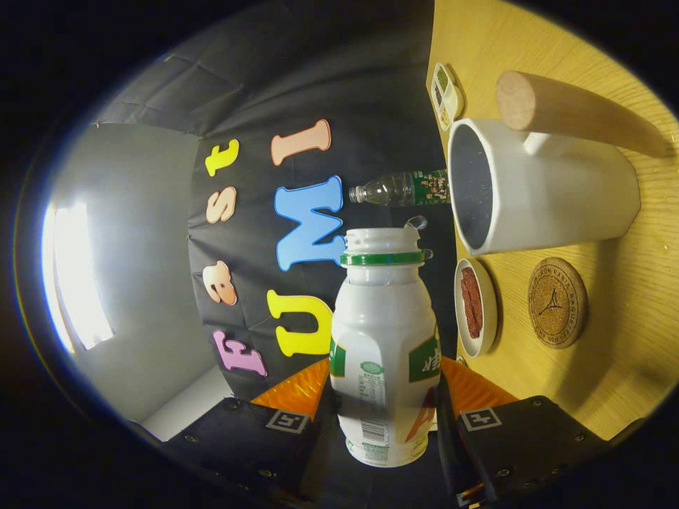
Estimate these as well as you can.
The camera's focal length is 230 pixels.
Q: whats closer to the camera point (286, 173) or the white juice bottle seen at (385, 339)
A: Looking at point (286, 173) and the white juice bottle seen at (385, 339), what sits nearer the lens is the white juice bottle seen at (385, 339).
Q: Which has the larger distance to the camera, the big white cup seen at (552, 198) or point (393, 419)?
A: Of the pair the big white cup seen at (552, 198) and point (393, 419), the one farther out is point (393, 419).
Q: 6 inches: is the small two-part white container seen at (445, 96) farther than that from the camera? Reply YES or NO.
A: YES.
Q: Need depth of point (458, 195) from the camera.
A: From where the picture was taken, point (458, 195) is about 5 inches away.
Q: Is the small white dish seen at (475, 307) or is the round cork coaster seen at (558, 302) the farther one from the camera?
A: In this photo, of the small white dish seen at (475, 307) and the round cork coaster seen at (558, 302), the more distant one is the small white dish.
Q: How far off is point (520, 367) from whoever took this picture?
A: Point (520, 367) lies at roughly 7 inches from the camera.
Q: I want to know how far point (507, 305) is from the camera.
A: The depth of point (507, 305) is 9 inches.
